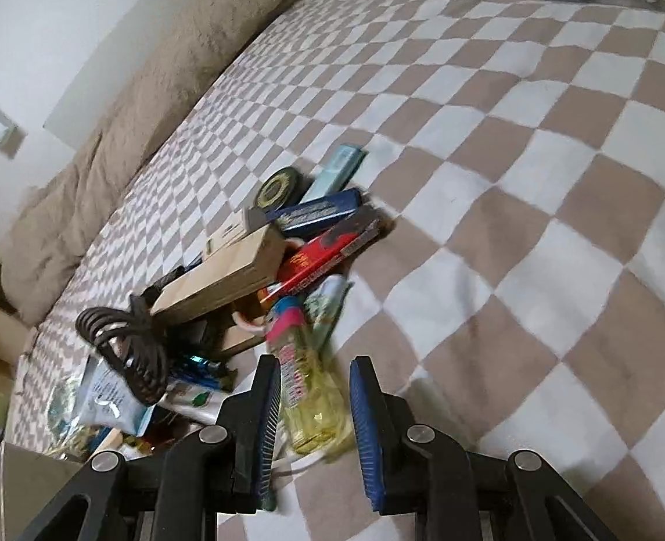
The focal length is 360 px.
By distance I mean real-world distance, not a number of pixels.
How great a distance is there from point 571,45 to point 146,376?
1.118ft

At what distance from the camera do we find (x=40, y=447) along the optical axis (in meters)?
0.47

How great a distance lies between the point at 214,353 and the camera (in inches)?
8.75

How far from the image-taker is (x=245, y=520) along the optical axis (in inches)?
5.56

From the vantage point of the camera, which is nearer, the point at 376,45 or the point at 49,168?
the point at 376,45

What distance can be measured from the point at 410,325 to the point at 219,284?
0.11m

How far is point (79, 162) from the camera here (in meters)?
0.91

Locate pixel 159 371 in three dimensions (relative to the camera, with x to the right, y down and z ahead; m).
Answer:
(-0.110, 0.064, 0.205)

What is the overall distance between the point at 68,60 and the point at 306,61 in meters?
1.06

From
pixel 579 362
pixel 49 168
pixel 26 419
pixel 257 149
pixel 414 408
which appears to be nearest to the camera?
pixel 579 362

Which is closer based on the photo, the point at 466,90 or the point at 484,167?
the point at 484,167

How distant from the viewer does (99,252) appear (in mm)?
771

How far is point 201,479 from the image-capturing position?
6.0 centimetres

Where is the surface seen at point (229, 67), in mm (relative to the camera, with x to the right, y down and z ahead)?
(-268, -544, 821)

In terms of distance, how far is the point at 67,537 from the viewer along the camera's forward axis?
40mm

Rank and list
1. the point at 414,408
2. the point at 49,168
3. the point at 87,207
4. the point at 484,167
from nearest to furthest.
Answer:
the point at 414,408, the point at 484,167, the point at 87,207, the point at 49,168

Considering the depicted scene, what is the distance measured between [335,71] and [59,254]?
1.03 meters

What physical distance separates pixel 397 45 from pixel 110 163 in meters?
0.94

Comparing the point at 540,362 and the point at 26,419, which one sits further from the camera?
the point at 26,419

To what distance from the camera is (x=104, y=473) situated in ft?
0.18

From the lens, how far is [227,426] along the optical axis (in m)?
0.08

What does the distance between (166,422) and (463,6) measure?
1.437 feet

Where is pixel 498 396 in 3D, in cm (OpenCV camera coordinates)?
(5.5, 4.1, 10.3)
